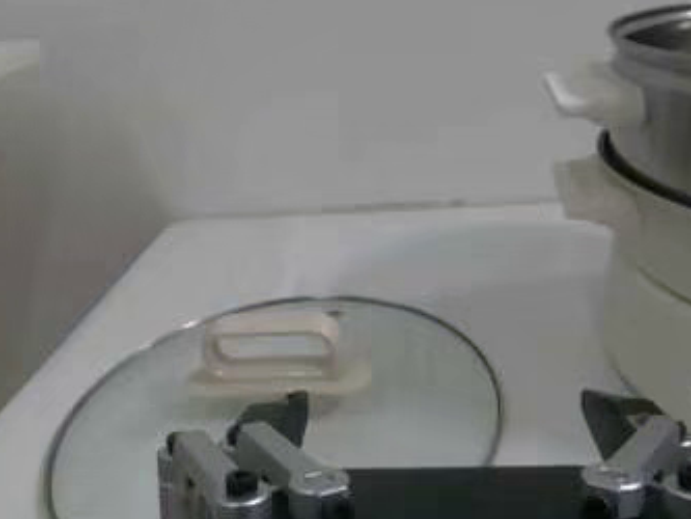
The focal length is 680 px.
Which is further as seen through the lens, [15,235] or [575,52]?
[15,235]

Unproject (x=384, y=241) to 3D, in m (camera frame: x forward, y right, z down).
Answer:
(0.677, 0.040, -0.018)

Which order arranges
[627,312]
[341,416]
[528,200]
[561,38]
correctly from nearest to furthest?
[627,312] → [341,416] → [561,38] → [528,200]

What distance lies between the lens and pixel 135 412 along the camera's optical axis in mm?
472

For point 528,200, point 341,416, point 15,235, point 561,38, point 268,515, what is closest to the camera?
point 268,515

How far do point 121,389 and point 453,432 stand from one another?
0.24 metres

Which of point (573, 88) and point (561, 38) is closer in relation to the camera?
point (573, 88)

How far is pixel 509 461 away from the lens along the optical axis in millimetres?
391

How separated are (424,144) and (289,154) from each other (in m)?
0.14

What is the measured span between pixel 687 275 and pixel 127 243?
2.081 ft

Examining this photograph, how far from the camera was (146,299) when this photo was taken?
0.62m

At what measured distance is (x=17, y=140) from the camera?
76.9 centimetres

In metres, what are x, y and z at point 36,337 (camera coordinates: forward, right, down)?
(0.881, -0.379, 0.095)

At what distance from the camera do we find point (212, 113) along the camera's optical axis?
2.394 feet

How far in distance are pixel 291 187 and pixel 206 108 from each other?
121mm

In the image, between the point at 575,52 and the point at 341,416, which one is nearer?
the point at 341,416

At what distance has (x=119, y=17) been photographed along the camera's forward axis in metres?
0.70

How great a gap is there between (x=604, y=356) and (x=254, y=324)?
24.4 centimetres

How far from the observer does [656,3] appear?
2.036 feet

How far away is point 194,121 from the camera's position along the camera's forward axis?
73.6 centimetres

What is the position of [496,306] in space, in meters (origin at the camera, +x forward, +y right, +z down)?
(0.544, 0.123, 0.038)

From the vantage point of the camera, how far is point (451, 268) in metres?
0.61

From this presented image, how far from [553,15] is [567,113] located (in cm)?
33.4
